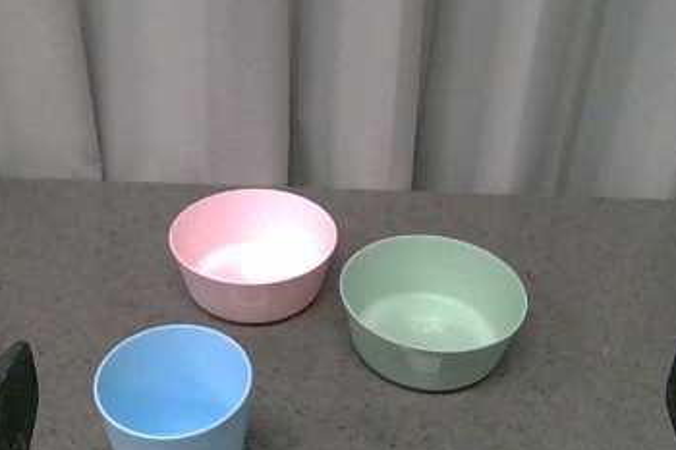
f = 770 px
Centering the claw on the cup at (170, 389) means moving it 6.5 centimetres left and 23.3 centimetres down.
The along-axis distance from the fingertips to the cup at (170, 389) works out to 23.2 centimetres.
